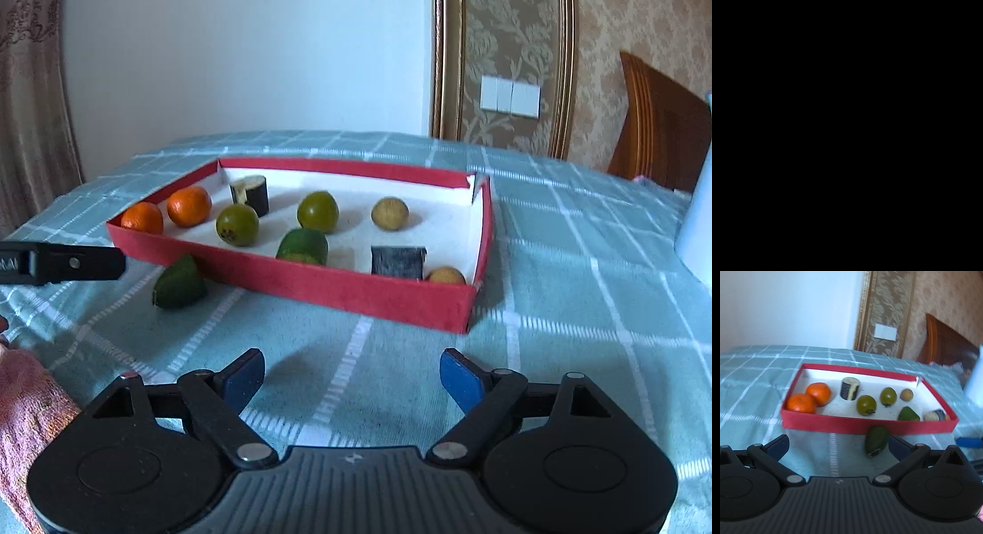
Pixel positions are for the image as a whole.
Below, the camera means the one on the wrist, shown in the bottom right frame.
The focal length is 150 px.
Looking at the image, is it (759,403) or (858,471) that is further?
(759,403)

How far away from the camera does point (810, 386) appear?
9.59 inches

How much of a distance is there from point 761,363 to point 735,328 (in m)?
0.499

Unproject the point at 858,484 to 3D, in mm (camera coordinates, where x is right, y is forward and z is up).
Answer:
(4, 58, -35)

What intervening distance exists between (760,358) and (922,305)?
1181 millimetres

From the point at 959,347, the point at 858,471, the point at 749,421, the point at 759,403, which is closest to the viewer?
the point at 858,471

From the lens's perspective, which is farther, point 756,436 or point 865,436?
point 865,436

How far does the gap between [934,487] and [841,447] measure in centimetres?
14.9

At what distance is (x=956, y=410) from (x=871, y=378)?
0.253 m

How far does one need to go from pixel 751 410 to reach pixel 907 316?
104.6cm

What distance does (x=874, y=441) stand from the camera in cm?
17.9

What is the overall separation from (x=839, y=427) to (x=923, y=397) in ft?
0.849

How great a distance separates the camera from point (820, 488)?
54 mm

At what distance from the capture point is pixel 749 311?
0.555 m

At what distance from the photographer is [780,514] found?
3.6 cm

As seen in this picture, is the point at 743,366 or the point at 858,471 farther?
the point at 743,366

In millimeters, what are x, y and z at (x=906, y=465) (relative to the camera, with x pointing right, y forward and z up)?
(30, 73, -34)

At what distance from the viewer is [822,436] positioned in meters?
0.200

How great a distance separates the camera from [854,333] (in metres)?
0.793

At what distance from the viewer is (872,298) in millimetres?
708

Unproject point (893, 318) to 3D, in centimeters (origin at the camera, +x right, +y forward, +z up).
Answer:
(27.9, 83.3, 53.1)

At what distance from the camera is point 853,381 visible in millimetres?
279

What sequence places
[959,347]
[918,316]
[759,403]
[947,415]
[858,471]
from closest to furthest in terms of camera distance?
1. [858,471]
2. [759,403]
3. [947,415]
4. [918,316]
5. [959,347]
